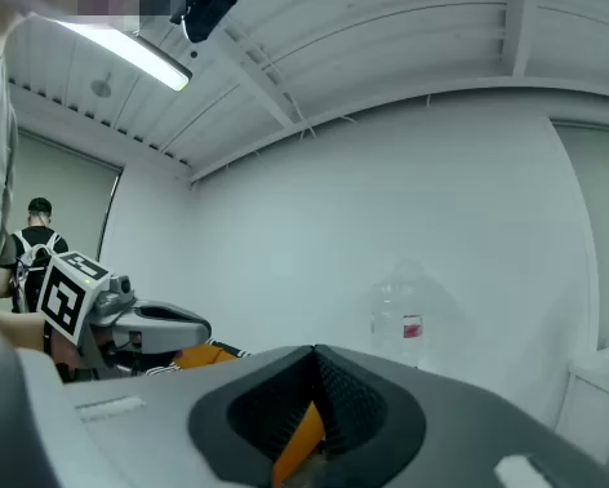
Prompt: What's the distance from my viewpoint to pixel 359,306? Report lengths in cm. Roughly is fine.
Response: 122 centimeters.

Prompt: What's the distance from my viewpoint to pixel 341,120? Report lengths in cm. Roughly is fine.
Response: 165 centimeters.

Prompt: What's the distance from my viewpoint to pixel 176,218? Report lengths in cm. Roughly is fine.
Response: 250 centimeters.

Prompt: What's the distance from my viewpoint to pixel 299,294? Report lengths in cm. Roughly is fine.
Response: 148 centimeters.

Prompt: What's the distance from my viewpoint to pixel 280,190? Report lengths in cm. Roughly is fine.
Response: 183 centimeters.

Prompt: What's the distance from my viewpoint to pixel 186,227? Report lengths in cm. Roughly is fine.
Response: 262 centimeters.

